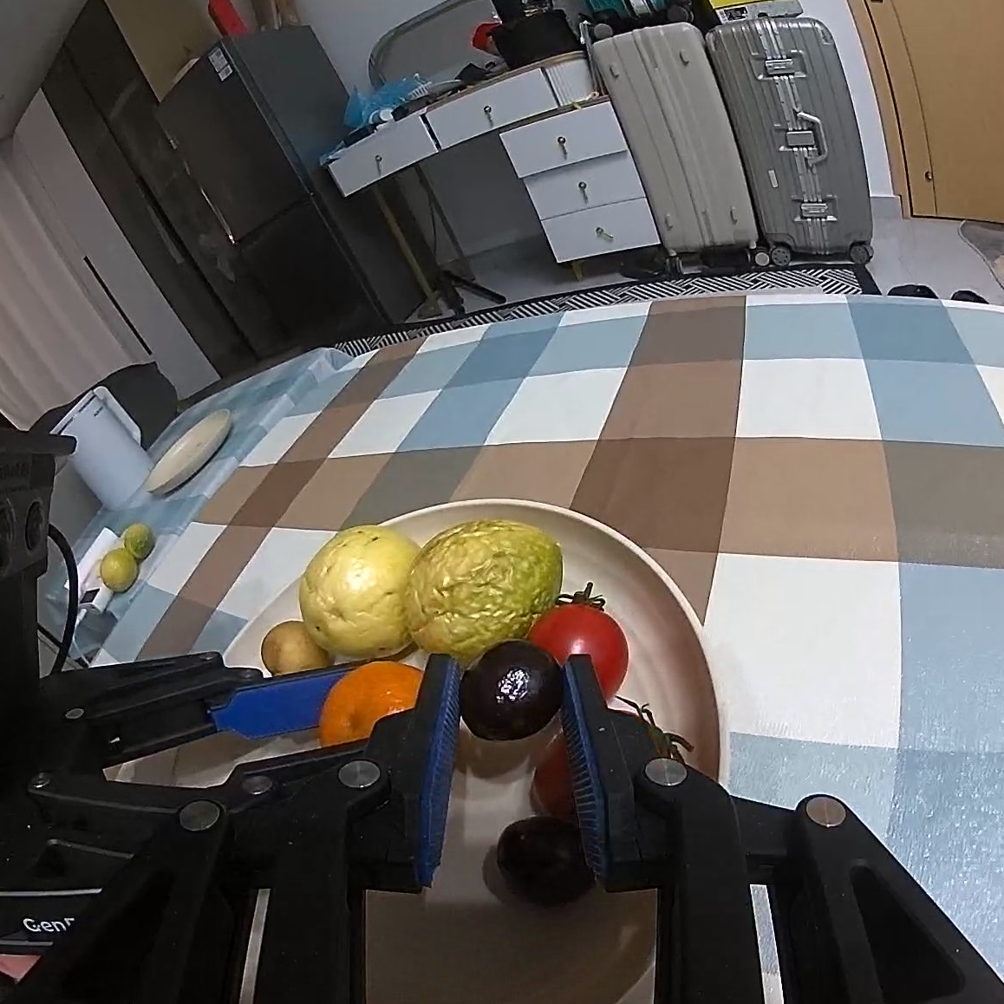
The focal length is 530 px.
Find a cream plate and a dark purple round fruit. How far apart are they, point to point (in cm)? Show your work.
Cream plate: pixel (205, 439), depth ≈ 77.8 cm
Dark purple round fruit: pixel (509, 696), depth ≈ 11.5 cm
Offset in the image plane ≈ 54.8 cm
Depth offset = 77.8 − 11.5 = 66.3 cm
Straight-line distance = √(offset in the image plane² + depth offset²) = √(54.8² + 66.3²) = 86.0 cm
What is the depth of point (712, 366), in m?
0.25
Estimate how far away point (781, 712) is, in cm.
13.2
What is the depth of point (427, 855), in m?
0.07
